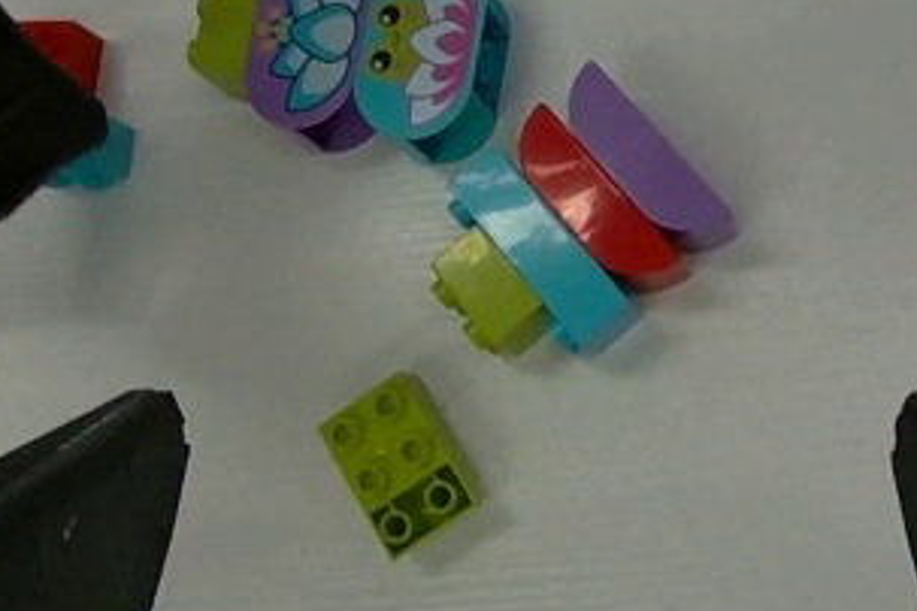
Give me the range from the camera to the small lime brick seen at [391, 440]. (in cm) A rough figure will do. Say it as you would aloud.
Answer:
thirty-six centimetres
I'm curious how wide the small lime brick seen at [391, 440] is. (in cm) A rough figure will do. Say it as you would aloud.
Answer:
three centimetres
